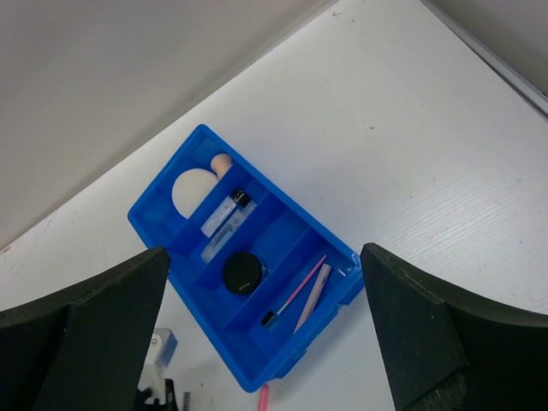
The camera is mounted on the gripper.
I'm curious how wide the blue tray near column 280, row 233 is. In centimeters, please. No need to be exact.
19 centimeters
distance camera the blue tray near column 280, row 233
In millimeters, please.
500 millimeters
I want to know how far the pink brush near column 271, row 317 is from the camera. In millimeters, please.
465 millimeters
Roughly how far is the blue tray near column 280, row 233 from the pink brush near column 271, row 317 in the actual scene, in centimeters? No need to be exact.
12 centimeters
